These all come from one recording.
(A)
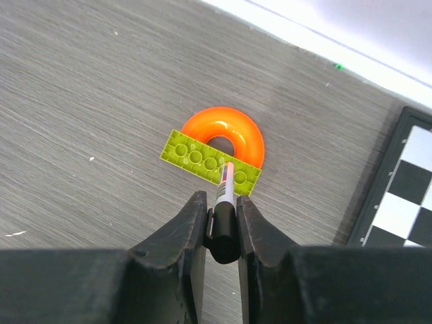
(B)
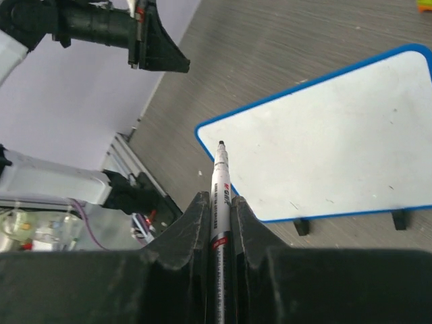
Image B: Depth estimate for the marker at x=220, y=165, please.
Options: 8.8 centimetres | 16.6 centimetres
16.6 centimetres

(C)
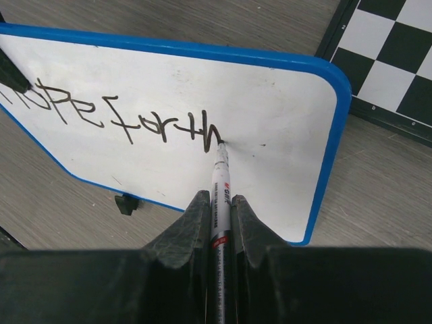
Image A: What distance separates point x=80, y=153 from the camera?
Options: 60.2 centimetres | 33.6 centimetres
33.6 centimetres

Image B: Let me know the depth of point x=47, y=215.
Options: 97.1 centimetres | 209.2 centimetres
97.1 centimetres

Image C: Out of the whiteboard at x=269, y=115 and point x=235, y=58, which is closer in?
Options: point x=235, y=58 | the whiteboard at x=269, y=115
point x=235, y=58

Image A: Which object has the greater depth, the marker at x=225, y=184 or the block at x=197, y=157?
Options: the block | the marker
the block

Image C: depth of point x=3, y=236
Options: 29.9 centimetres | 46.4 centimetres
46.4 centimetres

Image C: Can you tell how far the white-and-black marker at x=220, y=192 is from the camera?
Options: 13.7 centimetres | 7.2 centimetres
13.7 centimetres

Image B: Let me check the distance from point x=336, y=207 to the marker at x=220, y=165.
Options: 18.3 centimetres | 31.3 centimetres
31.3 centimetres

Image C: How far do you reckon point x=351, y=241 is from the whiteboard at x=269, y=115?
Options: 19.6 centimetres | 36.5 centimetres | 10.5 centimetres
19.6 centimetres

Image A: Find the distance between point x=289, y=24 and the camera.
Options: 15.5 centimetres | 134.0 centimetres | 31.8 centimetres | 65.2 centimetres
31.8 centimetres

